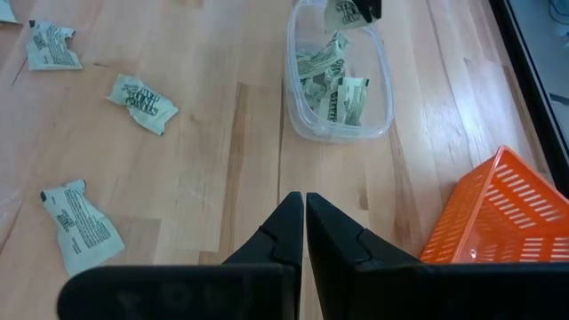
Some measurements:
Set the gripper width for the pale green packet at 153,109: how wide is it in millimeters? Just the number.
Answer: 27
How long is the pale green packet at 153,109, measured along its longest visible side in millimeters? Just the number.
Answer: 52
